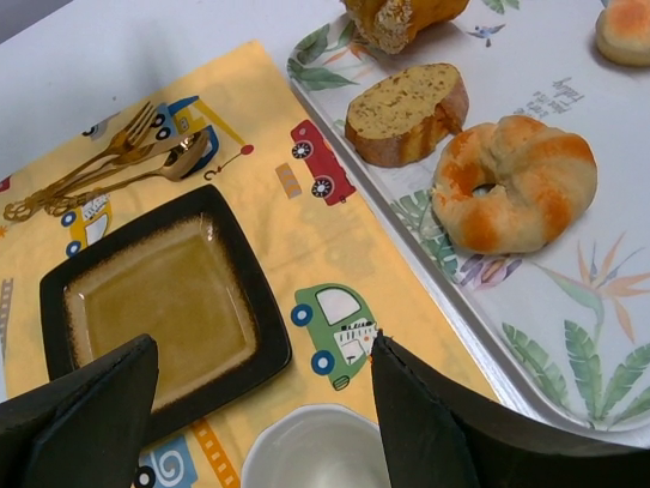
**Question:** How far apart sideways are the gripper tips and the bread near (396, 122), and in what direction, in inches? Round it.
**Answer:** 4 inches right

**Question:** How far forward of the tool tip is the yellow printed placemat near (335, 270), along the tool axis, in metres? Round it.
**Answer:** About 0.18 metres

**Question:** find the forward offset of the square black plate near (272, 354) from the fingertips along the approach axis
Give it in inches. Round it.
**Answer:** About 4 inches

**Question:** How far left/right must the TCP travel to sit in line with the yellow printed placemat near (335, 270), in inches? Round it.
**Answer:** 2 inches right

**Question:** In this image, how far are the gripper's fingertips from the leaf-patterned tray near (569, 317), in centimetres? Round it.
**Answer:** About 27 centimetres

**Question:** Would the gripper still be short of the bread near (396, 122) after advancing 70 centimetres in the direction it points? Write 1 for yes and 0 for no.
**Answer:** 0

